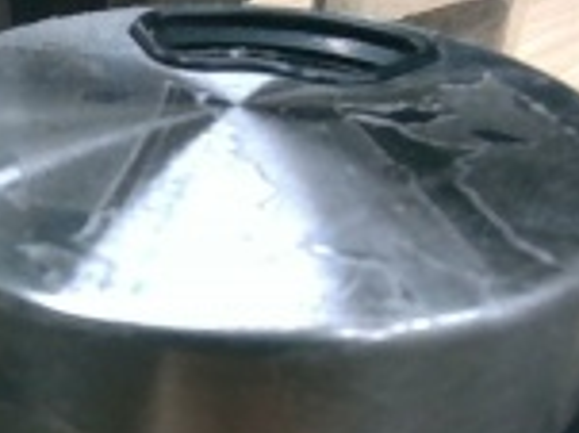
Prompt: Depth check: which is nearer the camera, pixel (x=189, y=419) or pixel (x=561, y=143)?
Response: pixel (x=189, y=419)

